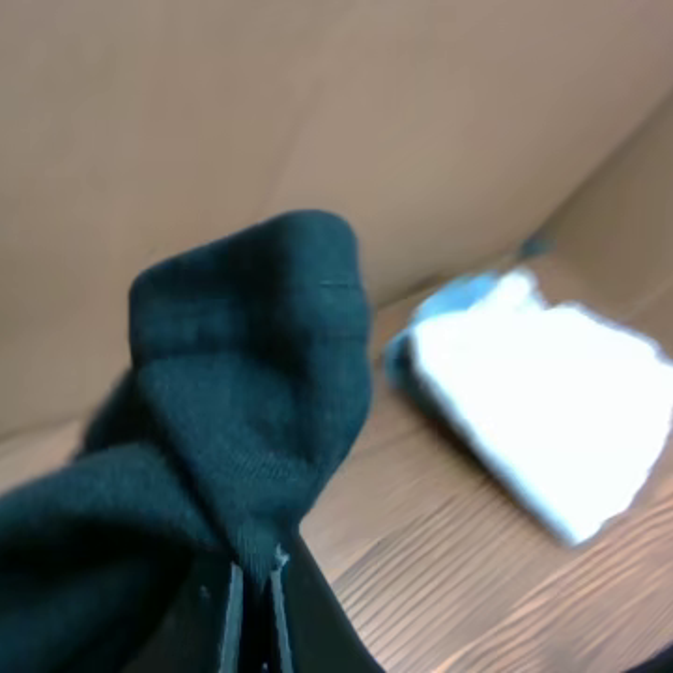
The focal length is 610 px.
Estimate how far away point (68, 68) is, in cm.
29.8
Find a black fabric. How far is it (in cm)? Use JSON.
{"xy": [165, 511], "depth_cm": 9.5}
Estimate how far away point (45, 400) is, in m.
0.573
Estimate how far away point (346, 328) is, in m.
0.102
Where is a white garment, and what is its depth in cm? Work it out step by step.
Position in the image: (550, 384)
Endpoints: (474, 303), (647, 476)
Size in pixels = √((647 − 474)² + (476 − 303)²) = 245 px
True size ≈ 26.6 cm
Depth = focal length × true size / size in pixels = 610 × 26.6 / 245 = 66.2 cm
